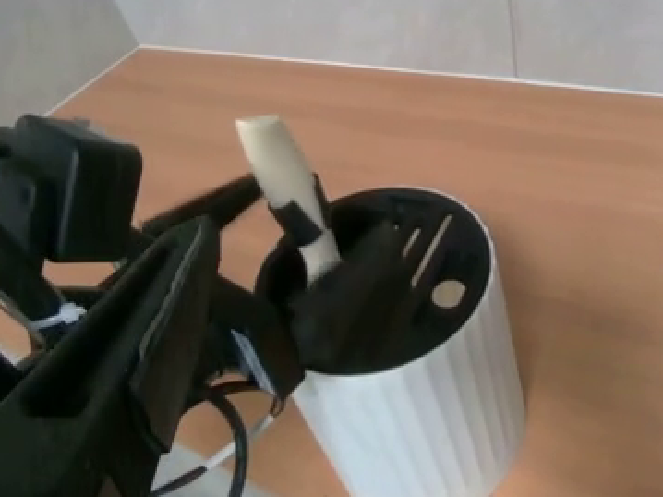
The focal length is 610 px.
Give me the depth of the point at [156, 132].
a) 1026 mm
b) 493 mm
a)
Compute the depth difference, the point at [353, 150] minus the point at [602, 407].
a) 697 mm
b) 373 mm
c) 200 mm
b)
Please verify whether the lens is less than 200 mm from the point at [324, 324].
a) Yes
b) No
b)
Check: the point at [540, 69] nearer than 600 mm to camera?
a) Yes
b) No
b)
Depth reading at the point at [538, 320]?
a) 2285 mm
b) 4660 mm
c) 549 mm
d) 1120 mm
c)
